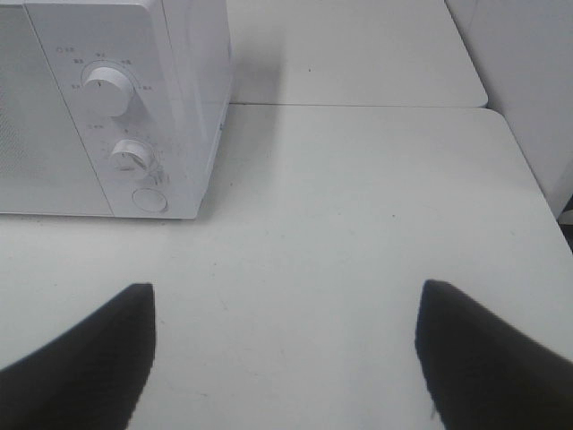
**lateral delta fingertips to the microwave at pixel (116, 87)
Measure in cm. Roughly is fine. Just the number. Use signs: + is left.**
13

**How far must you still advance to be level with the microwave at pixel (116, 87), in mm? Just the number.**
266

